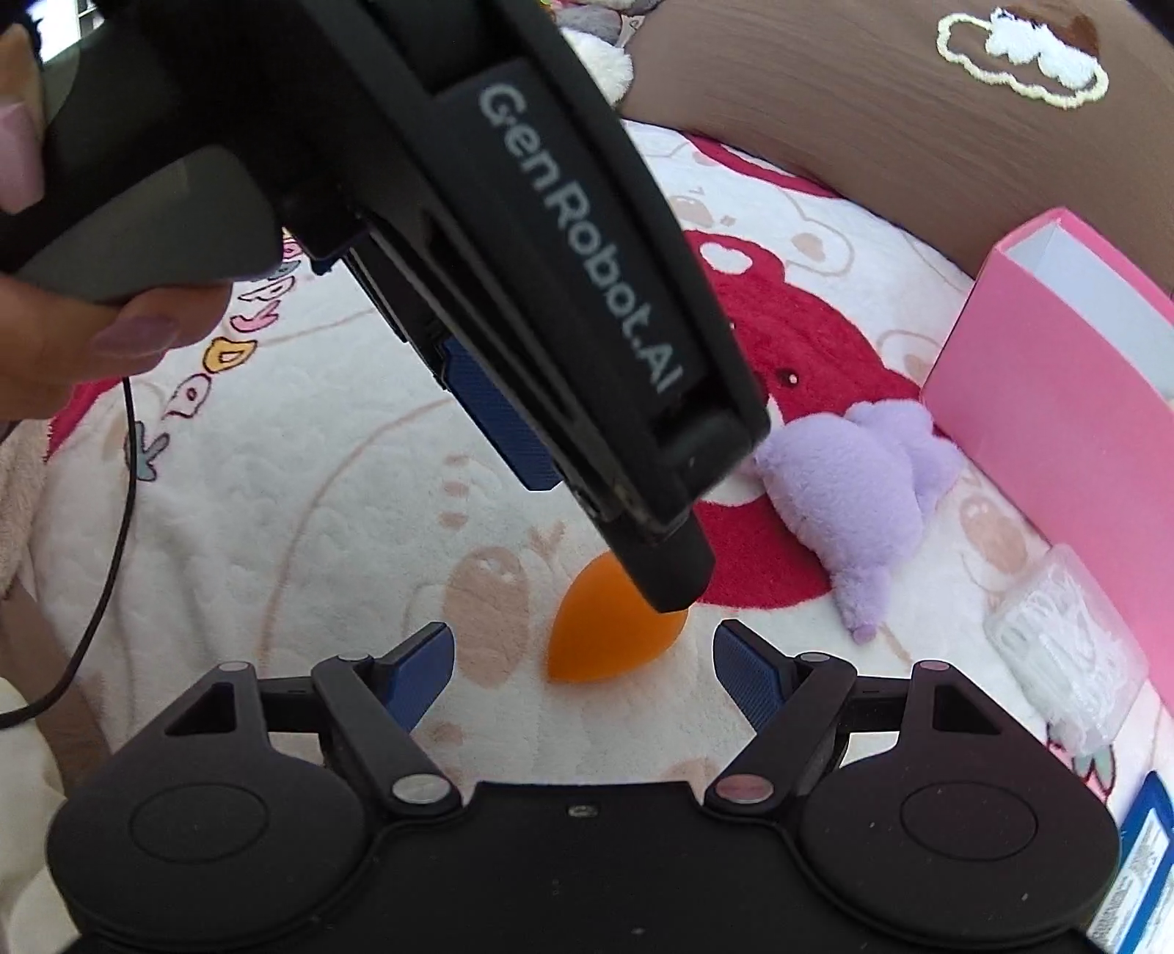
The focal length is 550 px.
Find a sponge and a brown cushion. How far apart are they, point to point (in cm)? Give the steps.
Sponge: pixel (610, 630), depth ≈ 17.2 cm
Brown cushion: pixel (882, 131), depth ≈ 31.9 cm
Gap across the image ≈ 42.4 cm
Depth gap = 31.9 - 17.2 = 14.7 cm
Total distance = √(gap across the image² + depth gap²) = √(42.4² + 14.7²) = 44.9 cm
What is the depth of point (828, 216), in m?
0.370
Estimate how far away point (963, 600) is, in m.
0.202
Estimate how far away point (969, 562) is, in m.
0.213
